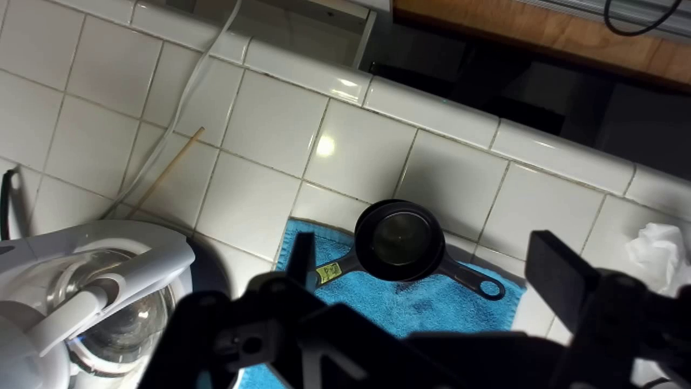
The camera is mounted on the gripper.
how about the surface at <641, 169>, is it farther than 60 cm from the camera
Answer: no
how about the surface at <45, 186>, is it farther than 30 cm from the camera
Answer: yes
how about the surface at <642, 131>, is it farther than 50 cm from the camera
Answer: yes
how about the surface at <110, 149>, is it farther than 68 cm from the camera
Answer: no
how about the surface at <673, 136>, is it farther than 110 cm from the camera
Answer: no
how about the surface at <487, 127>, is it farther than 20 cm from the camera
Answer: yes
